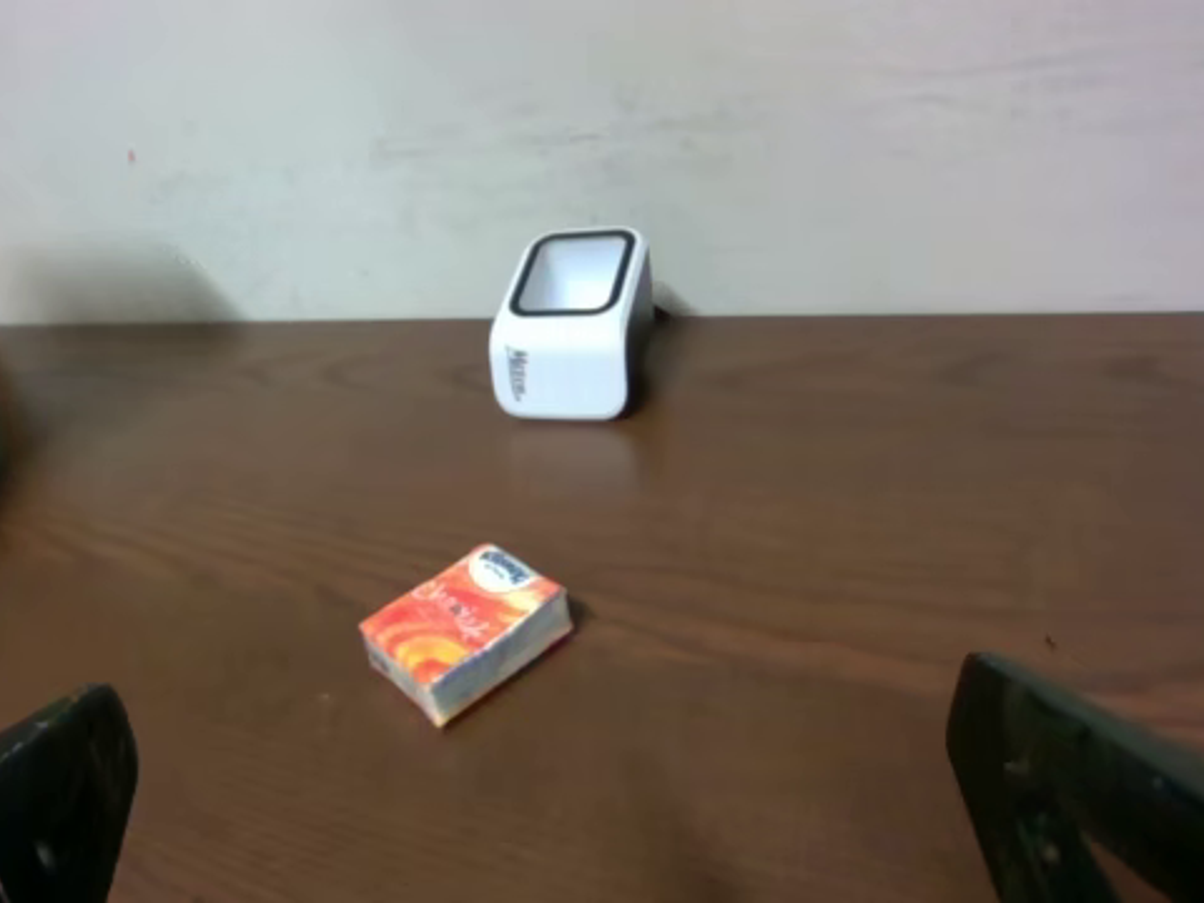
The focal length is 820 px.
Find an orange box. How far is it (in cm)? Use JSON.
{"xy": [455, 638], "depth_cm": 32.2}
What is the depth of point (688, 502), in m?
0.419
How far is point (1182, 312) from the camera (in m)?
0.499
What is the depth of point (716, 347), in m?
0.569
